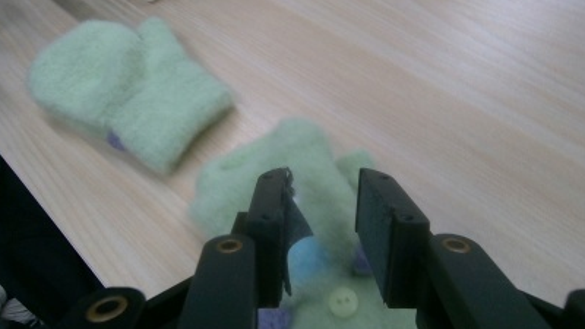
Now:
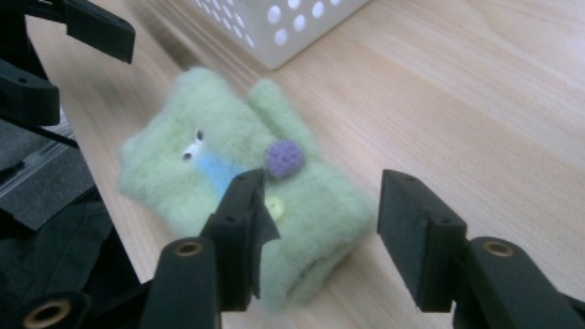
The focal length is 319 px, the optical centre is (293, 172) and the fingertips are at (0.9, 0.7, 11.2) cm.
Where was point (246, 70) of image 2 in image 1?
[125, 5]
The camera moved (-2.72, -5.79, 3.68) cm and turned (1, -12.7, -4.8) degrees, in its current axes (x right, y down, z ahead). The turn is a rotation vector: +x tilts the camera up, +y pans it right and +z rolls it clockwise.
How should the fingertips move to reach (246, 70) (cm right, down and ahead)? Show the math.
Match in image 1: (125, 5)
Lens distortion: small
Without the rotation = (125, 5) rotated by (-1, 12.7, 4.8) degrees = (221, 15)
Parallax in y = 15 − 70 = -55 px
Pixels from centre = 15 − 172 = -157 px
Depth = (focal length × move down − pixels from centre × move ahead) ÷ parallax = (319 × (-5.79) − (-157) × 3.68) ÷ (-55) = (-1847.01 − (-577.76)) ÷ (-55) = -1269.25 ÷ (-55) = 23.1 cm
Right of the camera = (x − centre x) × depth ÷ focal length = (246 − 293) × 23.1 ÷ 319 = -3.4 cm
Down from the camera = (y − centre y) × depth ÷ focal length = (70 − 172) × 23.1 ÷ 319 = -7.4 cm
Offset = (right, down, depth) − fingertips = (-3.4, -7.4, 23.1) − (0.9, 0.7, 11.2) = (-4.3, -8.1, 11.9) cm
Would closing now pinch that exact spot? no
